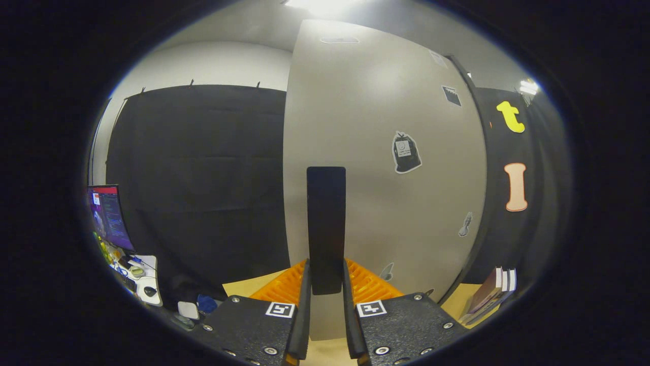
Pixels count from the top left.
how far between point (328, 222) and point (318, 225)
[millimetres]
around 9 millimetres

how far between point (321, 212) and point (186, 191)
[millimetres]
around 819 millimetres

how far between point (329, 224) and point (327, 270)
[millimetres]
around 52 millimetres

